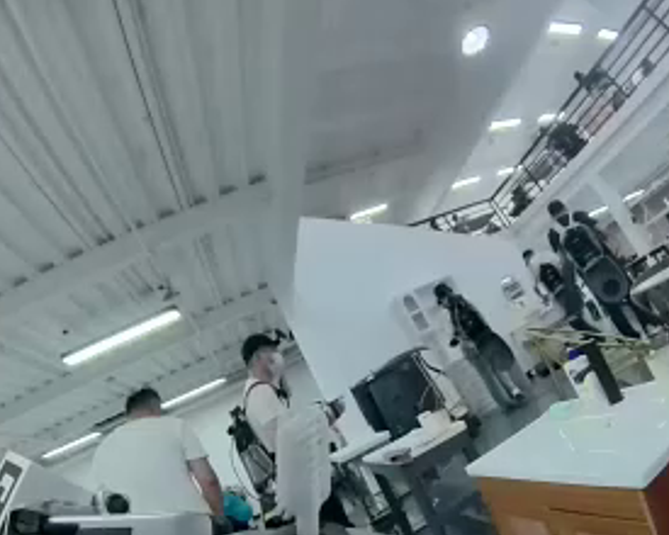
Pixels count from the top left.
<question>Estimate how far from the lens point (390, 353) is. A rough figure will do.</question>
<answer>About 414 cm</answer>
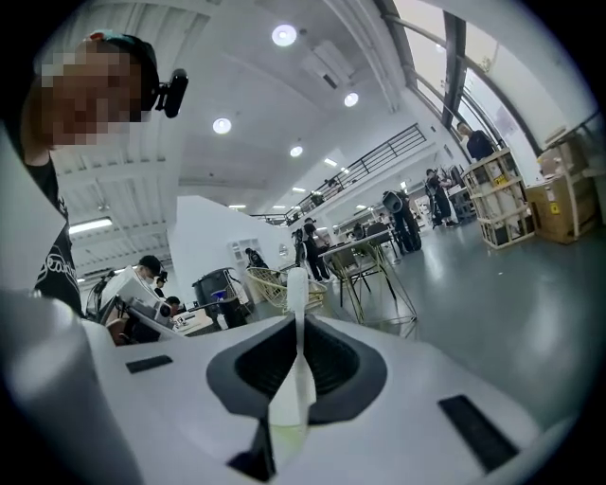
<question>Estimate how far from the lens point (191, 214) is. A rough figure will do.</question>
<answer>About 288 cm</answer>
